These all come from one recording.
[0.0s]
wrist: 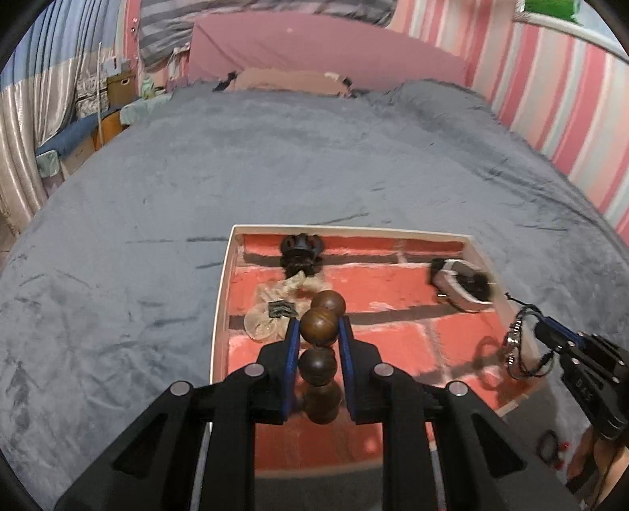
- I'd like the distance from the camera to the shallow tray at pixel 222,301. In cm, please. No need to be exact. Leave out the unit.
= 20
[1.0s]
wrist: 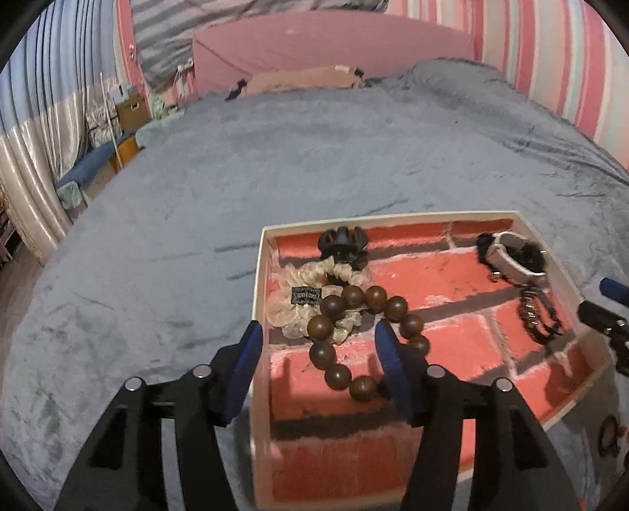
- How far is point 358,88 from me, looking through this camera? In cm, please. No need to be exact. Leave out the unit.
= 103
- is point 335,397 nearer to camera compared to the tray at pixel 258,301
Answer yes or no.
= Yes
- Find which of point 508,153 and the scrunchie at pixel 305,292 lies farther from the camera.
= point 508,153
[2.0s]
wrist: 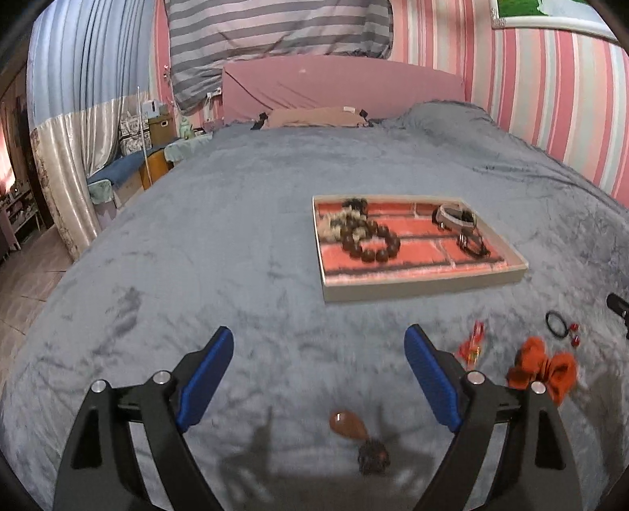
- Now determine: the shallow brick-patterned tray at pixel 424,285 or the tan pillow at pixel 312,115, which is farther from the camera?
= tan pillow
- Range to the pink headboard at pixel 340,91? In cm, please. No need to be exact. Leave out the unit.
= 154
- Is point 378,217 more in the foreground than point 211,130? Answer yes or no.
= Yes
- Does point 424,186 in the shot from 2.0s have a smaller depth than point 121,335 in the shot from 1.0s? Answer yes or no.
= No
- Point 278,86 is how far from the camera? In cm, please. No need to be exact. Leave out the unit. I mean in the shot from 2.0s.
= 152
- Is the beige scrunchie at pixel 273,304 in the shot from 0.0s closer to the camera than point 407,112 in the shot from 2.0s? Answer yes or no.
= Yes
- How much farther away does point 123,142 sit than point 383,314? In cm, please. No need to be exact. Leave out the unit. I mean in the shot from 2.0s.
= 105
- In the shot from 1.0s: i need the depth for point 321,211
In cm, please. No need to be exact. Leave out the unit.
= 31
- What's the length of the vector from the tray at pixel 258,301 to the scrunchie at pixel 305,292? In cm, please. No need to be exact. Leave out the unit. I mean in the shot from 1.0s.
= 4
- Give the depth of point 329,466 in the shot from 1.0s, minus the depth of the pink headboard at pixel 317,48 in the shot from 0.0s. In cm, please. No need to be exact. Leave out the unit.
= -104
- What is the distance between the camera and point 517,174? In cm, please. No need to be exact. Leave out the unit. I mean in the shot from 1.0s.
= 39
